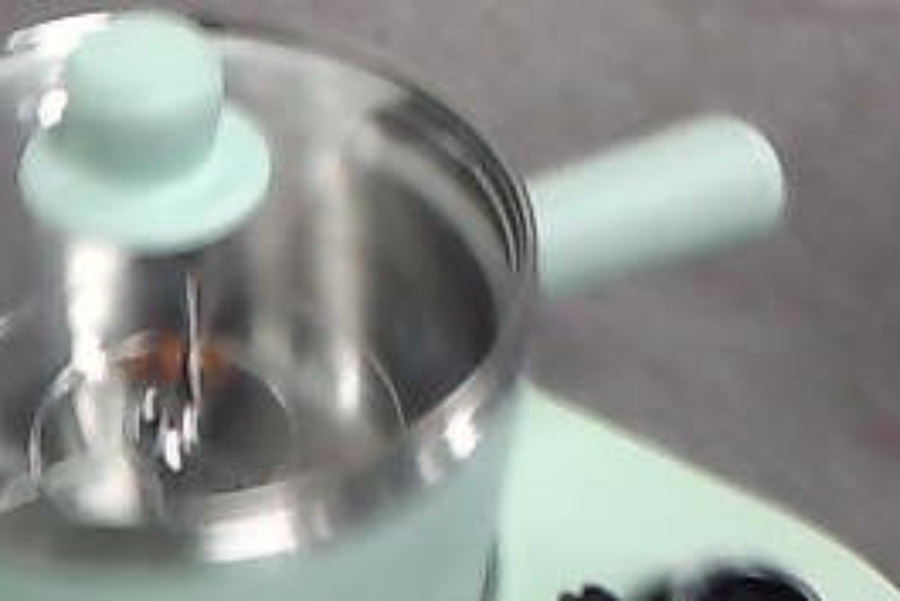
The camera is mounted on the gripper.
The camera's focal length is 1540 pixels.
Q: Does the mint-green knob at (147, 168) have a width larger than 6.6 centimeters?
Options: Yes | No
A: No
